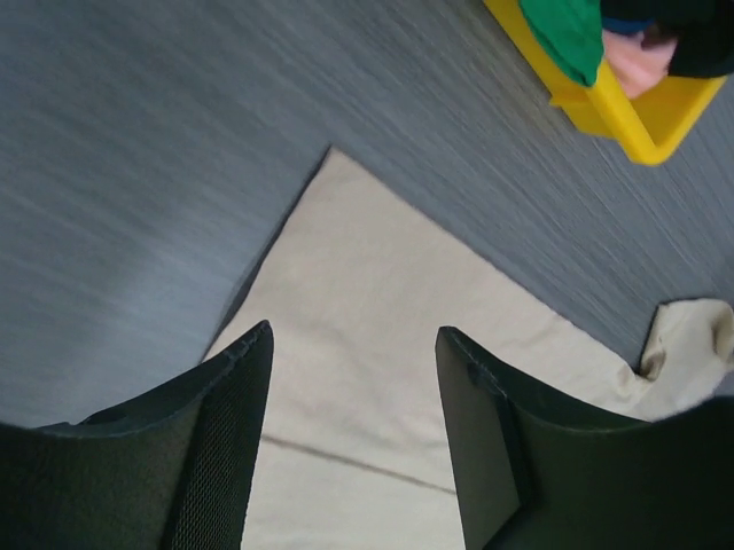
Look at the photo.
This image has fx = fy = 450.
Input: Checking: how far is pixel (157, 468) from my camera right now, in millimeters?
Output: Estimated at 64 mm.
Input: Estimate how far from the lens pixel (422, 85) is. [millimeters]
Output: It's roughly 262 mm from the lens.
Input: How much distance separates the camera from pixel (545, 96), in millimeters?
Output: Around 300 mm.
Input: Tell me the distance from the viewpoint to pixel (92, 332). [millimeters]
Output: About 233 mm.
